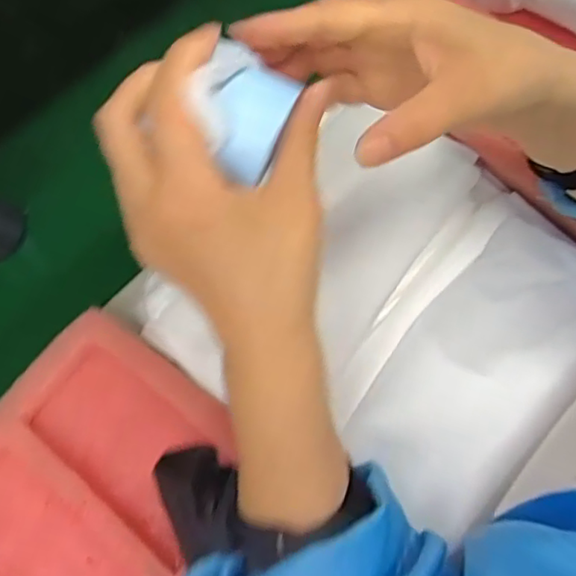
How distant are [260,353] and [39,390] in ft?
0.695

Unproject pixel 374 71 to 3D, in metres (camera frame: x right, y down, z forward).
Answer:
(0.043, -0.110, 0.283)

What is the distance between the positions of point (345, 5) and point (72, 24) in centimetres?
49.8

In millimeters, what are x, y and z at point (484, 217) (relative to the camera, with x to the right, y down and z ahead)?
(146, -55, 435)

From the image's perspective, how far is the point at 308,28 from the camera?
0.250 m

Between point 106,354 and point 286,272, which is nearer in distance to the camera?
point 286,272

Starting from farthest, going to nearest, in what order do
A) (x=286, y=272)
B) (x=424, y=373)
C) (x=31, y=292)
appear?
(x=31, y=292)
(x=424, y=373)
(x=286, y=272)

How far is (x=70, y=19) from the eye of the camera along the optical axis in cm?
62.0

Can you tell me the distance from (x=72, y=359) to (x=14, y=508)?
0.317 ft

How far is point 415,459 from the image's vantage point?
1.348ft

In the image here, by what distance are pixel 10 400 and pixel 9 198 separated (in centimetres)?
19.3

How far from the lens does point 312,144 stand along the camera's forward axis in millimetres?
252

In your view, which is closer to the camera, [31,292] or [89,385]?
[89,385]

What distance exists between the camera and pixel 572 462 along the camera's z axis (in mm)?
330

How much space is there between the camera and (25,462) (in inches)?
16.02

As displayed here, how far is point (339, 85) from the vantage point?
0.296 m

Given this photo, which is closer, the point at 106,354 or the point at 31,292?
the point at 106,354

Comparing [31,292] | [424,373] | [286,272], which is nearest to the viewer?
[286,272]

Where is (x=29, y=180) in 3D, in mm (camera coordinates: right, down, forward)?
(-231, -97, 514)

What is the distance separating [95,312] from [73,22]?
0.383 meters

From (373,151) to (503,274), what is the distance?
0.592ft

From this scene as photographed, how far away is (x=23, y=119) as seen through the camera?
2.227 ft
